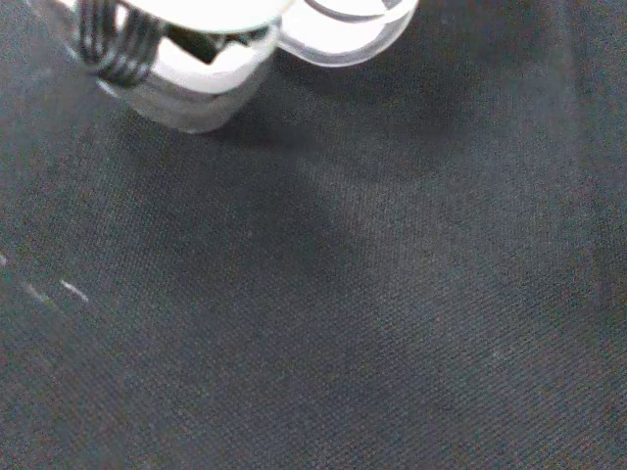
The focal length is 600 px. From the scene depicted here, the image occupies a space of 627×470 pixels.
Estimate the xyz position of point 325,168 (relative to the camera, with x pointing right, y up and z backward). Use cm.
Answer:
(0.2, 1.4, -12.4)

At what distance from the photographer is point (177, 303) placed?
10.8 cm

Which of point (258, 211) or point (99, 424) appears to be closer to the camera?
point (99, 424)

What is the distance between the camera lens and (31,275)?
107 mm

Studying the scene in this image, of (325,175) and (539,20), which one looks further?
(539,20)

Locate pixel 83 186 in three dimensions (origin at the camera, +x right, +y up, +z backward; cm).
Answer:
(-4.5, 1.0, -11.6)

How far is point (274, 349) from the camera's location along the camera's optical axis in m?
0.106

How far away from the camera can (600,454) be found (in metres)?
0.104

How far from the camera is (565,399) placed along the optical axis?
0.353 ft

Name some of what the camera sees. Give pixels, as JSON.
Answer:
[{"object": "weighing funnel", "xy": [343, 30]}]

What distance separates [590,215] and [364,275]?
0.166 ft

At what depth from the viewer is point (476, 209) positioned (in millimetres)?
124

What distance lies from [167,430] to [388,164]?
68 mm

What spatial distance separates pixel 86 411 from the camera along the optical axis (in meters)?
0.098

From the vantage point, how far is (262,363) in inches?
4.11

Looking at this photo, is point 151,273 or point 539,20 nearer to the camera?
point 151,273

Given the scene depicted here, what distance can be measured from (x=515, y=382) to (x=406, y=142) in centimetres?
5.4

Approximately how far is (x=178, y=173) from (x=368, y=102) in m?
0.045
